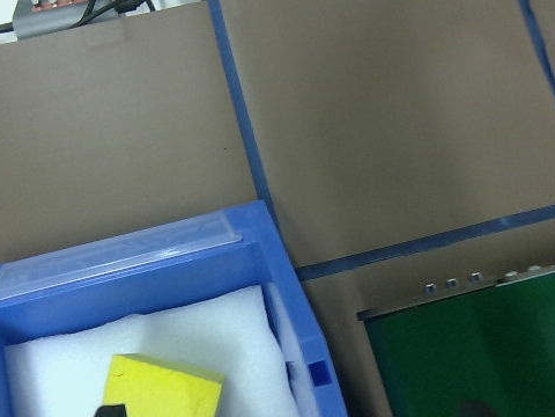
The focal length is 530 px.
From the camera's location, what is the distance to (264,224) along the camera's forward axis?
12.72 inches

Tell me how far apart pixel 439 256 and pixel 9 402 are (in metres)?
0.304

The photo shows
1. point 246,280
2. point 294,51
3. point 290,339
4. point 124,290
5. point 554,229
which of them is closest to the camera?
point 290,339

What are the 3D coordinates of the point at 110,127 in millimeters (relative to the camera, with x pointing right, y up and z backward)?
(-130, 62, -410)

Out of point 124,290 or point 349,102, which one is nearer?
point 124,290

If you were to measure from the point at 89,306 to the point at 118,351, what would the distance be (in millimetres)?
35

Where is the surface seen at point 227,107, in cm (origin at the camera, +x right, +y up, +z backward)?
(-3.9, 7.9, -41.8)

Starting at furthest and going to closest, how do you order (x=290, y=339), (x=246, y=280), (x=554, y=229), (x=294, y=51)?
(x=294, y=51) > (x=554, y=229) > (x=246, y=280) > (x=290, y=339)

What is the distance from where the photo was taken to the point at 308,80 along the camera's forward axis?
426 millimetres

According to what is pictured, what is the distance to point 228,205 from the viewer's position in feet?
1.301

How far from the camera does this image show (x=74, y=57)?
0.425m

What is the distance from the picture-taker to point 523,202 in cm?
40.5

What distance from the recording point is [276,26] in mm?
438

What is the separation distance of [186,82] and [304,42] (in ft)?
0.328

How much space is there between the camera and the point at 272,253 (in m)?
0.297

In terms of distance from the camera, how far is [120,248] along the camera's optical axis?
0.325m

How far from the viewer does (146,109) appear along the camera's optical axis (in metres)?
0.415

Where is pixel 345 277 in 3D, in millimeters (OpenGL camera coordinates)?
(48, -49, -386)

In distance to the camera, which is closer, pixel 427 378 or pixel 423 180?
pixel 427 378

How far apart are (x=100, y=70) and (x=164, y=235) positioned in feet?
0.567

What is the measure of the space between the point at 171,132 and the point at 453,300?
23.6 centimetres

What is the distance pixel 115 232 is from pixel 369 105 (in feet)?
0.711
